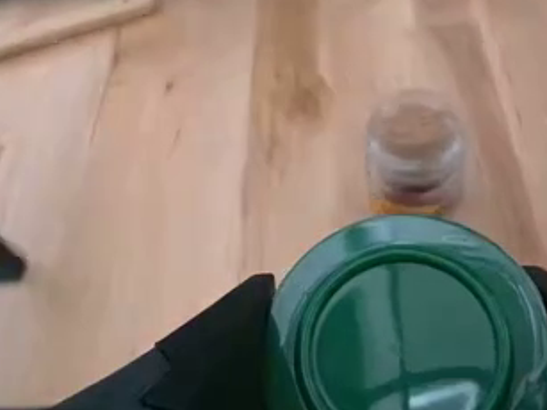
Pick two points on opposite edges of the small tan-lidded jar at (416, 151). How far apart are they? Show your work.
Actual size: about 3.8 cm
Opposite edges: (367, 151), (465, 151)
Size in the image = 465 - 367 = 98 px
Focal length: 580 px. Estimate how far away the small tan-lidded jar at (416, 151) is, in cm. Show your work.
Distance from the camera = focal length * actual size / size in the image = 580 * 3.8 / 98 = 22.5 cm
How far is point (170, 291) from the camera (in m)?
0.256
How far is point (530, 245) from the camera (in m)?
0.249
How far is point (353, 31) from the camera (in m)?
0.348
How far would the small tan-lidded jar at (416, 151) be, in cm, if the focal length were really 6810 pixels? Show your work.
Distance from the camera = focal length * actual size / size in the image = 6810 * 3.8 / 98 = 264.1 cm
